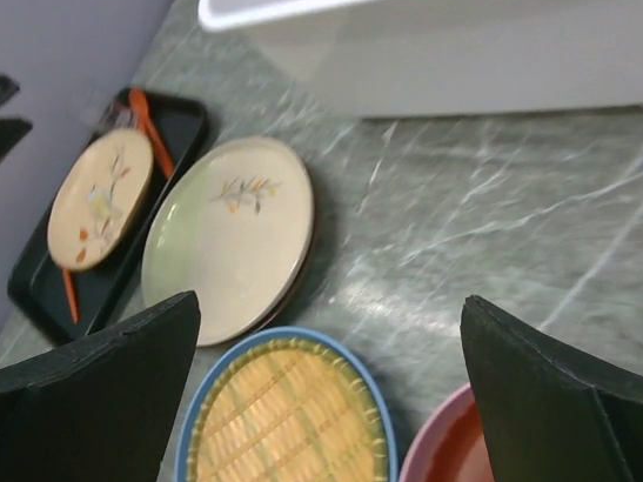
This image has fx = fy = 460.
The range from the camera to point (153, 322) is 0.118 metres.
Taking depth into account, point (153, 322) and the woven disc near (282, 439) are 0.274 metres apart.
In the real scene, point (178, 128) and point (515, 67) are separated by 0.451 metres, point to point.
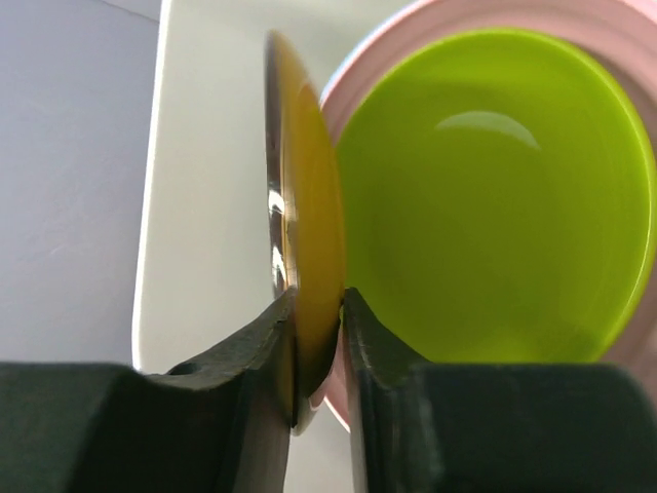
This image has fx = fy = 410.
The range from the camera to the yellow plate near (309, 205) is 0.131 metres.
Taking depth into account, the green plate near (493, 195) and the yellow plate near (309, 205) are 0.081 metres apart.
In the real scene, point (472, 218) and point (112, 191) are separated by 0.650 metres, point to point.
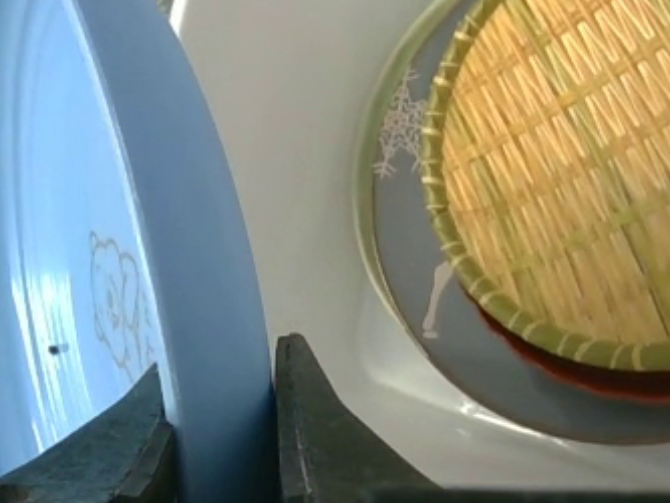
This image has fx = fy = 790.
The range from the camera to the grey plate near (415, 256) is 0.361 metres.
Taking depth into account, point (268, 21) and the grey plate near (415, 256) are 0.132 metres apart.
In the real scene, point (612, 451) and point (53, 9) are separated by 0.273 metres, point to point.
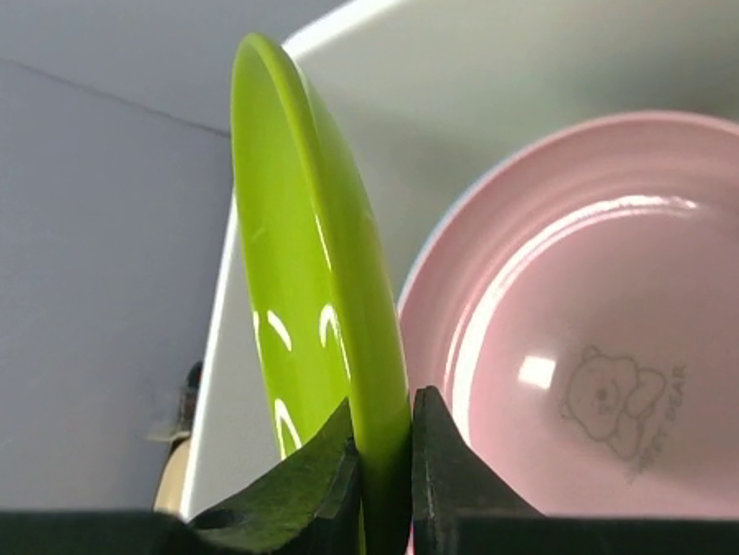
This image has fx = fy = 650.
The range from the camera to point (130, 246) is 0.739 metres.
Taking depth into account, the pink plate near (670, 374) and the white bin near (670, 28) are 0.115 metres apart.
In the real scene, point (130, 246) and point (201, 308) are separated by 0.108 metres, point to point.
